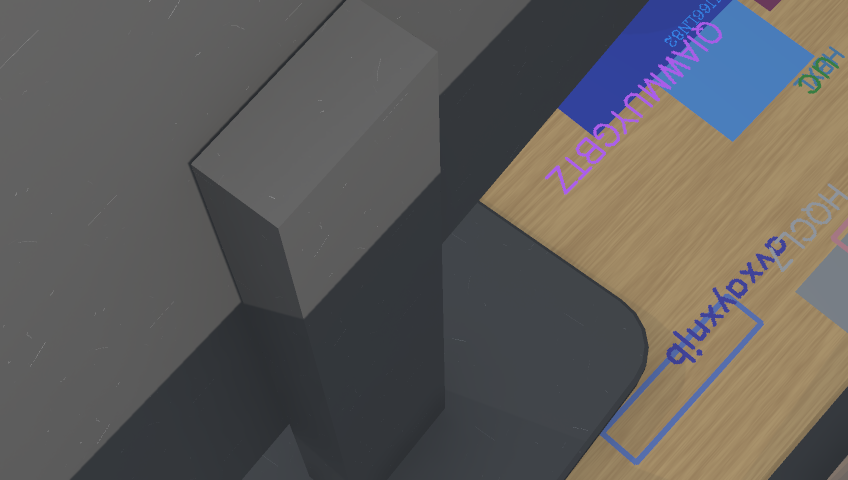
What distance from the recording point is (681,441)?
56.1 cm

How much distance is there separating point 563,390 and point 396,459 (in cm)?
7.4

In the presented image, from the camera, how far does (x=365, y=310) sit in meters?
0.39

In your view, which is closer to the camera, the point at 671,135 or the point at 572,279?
the point at 572,279

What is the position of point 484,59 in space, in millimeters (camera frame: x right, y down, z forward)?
(19, -56, 429)

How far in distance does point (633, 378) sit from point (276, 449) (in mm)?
146

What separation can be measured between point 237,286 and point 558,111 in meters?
0.29

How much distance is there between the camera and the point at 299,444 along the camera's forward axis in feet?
1.65

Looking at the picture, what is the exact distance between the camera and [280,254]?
310 mm

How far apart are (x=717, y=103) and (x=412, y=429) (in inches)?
8.36

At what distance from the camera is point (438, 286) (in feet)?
1.43

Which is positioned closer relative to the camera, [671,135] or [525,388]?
[525,388]

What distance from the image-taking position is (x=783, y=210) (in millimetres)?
602

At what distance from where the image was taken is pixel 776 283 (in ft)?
1.93

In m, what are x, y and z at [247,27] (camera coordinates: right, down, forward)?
(-0.037, -0.044, 0.289)

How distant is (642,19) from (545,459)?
217 mm

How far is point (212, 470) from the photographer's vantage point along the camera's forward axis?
446mm

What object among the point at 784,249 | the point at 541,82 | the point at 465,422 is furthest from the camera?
the point at 784,249

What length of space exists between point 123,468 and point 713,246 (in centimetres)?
30.4

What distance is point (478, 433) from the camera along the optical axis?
0.55 metres

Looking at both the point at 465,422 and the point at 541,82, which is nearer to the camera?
the point at 541,82

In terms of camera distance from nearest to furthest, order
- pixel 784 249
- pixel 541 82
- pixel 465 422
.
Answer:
pixel 541 82, pixel 465 422, pixel 784 249

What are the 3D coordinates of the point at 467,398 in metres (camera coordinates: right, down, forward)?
(0.018, 0.064, 0.560)
